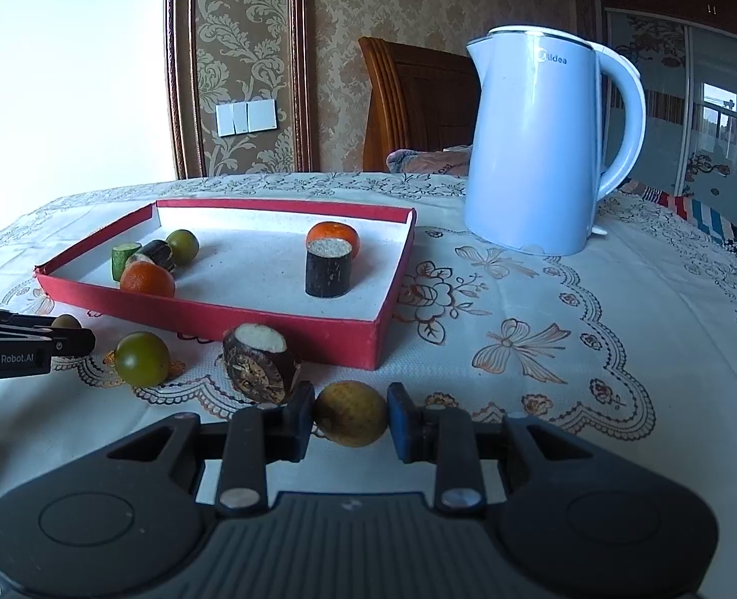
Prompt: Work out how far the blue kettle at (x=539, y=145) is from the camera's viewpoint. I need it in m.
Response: 0.310m

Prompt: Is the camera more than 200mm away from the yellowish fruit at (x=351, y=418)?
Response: no

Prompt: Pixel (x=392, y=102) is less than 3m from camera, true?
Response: yes

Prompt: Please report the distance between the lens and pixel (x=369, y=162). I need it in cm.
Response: 122.3cm

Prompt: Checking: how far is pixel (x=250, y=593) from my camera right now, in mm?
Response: 35mm

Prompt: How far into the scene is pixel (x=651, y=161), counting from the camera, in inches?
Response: 95.6in

